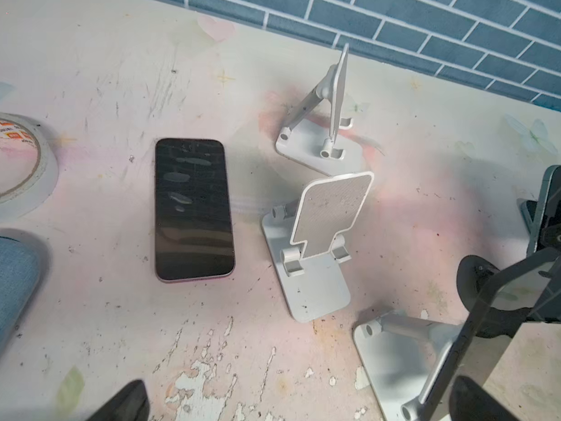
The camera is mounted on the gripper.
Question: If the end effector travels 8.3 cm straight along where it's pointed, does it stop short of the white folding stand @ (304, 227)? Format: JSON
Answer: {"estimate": true}

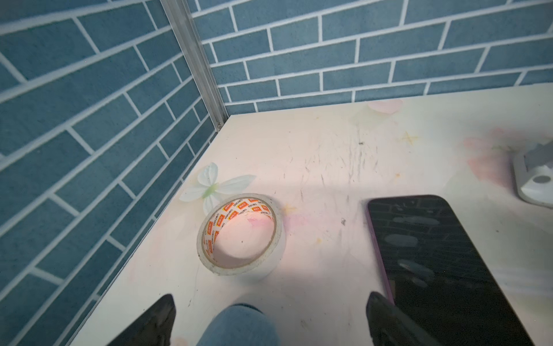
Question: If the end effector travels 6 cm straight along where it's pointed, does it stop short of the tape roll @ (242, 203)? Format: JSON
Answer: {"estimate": true}

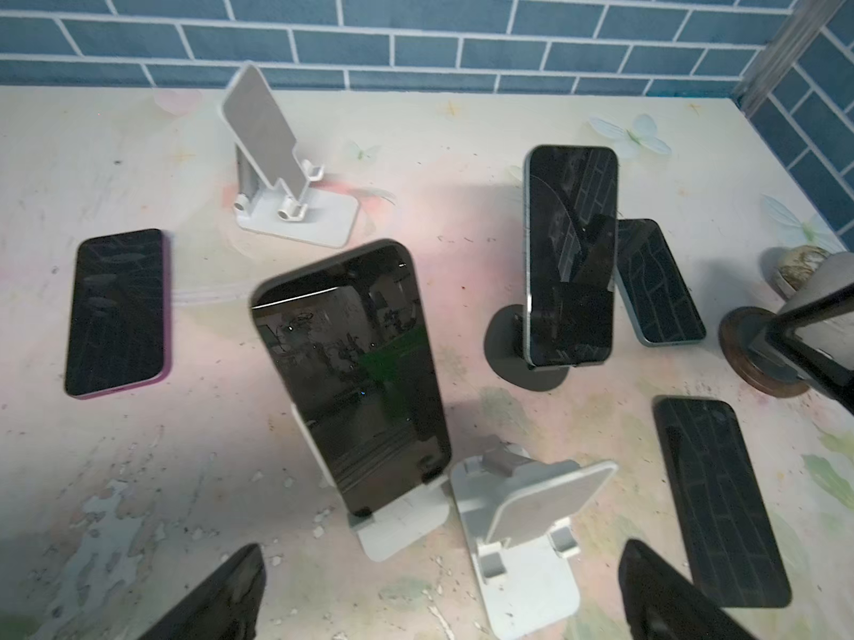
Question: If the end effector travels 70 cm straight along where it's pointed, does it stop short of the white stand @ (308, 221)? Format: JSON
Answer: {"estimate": false}

